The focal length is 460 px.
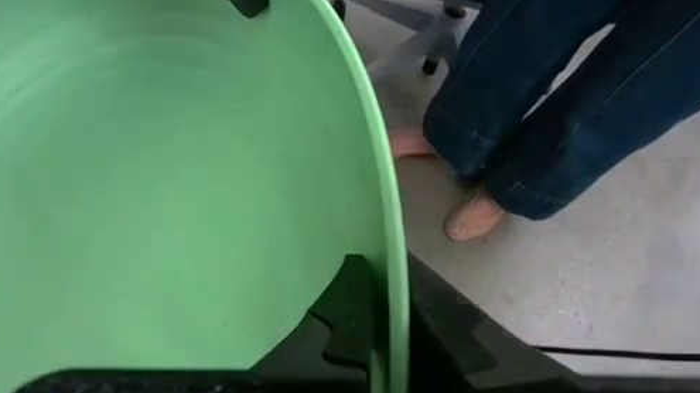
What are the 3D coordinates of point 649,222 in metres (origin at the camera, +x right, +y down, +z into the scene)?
(0.741, 0.065, 1.166)

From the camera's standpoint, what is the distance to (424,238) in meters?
1.01

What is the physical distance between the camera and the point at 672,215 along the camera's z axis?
1.19 metres

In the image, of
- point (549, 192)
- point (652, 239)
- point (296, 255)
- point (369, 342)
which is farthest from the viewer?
point (652, 239)

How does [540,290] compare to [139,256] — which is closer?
[139,256]

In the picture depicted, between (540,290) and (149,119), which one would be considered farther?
(540,290)

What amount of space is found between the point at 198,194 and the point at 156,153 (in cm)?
2.4

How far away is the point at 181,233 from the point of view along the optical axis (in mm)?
154

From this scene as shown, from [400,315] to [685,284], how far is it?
1.28 metres

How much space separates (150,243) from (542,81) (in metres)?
0.77

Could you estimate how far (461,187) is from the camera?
110.3cm

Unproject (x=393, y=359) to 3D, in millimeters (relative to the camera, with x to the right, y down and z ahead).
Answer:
(7, 27, 76)

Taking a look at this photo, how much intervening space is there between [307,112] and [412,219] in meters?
0.92

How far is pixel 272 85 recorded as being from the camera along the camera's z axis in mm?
137

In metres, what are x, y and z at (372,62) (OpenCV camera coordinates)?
(0.053, -0.327, 1.127)

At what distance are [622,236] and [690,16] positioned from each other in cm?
67.5

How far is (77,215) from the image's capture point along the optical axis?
0.17 m

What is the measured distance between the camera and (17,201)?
16.7 cm

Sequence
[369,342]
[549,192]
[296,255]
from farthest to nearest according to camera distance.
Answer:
[549,192] > [296,255] > [369,342]

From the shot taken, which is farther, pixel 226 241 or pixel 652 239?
pixel 652 239

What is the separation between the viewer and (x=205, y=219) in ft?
0.50

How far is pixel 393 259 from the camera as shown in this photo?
8.1 centimetres

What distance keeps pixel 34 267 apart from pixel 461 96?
794mm
